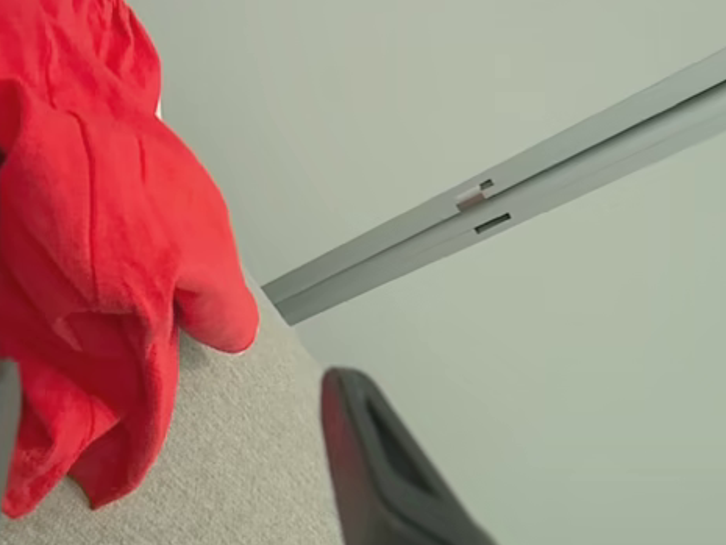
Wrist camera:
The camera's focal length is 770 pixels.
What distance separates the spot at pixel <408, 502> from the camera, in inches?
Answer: 3.4 inches.
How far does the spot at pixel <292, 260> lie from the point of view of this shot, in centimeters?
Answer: 76.4 centimeters.
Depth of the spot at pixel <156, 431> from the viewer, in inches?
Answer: 7.7 inches.
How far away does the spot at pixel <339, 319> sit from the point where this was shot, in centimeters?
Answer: 81.3 centimeters.
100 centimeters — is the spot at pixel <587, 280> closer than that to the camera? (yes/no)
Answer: Yes.
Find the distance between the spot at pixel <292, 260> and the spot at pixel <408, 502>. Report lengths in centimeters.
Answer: 68.2 centimeters.
